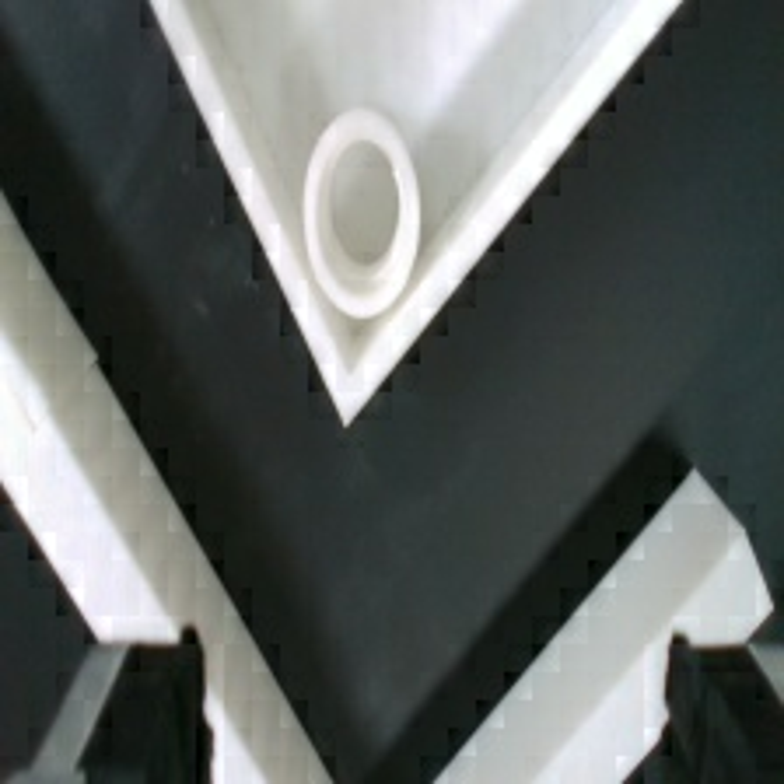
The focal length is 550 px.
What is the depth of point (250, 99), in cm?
17.2
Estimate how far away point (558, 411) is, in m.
0.19
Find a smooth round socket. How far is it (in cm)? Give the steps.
Position in the image: (355, 288)
Edge pixels: (306, 213), (418, 213)
Size in pixels = 418 - 306 = 112 px
Actual size ≈ 3.2 cm
Depth = focal length * actual size / size in pixels = 550 * 3.2 / 112 = 15.7 cm
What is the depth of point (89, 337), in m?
0.18
